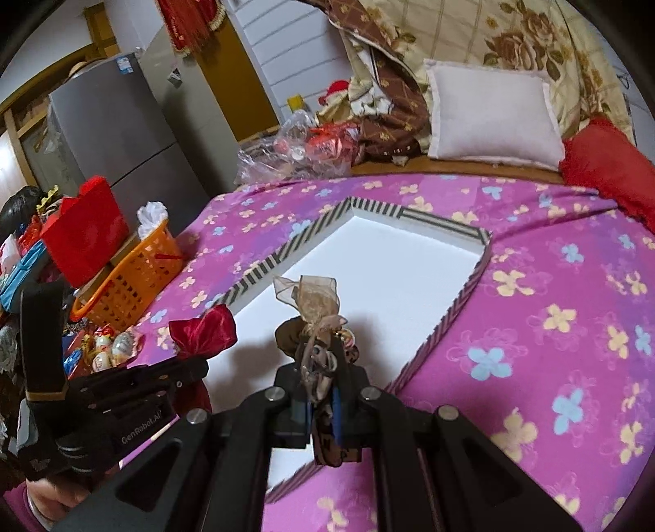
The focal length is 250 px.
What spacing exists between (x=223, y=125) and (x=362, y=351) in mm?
1481

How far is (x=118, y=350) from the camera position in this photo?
0.324 meters

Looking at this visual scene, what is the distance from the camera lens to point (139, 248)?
410 millimetres

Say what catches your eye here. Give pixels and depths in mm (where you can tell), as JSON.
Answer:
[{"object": "red satin pouch", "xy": [204, 334], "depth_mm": 194}, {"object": "white striped-edge tray", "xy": [446, 323], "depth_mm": 187}, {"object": "purple floral bed cover", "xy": [552, 295]}, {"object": "brown scrunchie", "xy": [315, 339], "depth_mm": 125}]

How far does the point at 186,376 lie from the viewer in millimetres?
166

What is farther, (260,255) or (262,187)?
(262,187)

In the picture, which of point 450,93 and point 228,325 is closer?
point 228,325

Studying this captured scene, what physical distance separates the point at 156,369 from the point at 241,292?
0.168 m

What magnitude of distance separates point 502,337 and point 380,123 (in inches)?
25.65

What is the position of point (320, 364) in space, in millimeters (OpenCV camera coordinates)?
(2, 38, 107)

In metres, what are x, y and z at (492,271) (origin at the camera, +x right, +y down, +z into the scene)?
(0.194, -0.010, 0.227)

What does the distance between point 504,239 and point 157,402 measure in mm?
373

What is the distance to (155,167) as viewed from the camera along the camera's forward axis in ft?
3.270

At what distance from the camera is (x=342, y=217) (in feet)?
1.229

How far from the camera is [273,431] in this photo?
0.070m

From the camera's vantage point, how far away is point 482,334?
0.185 m

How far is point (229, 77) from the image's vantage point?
87.7 centimetres

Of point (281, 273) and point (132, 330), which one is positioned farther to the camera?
point (132, 330)
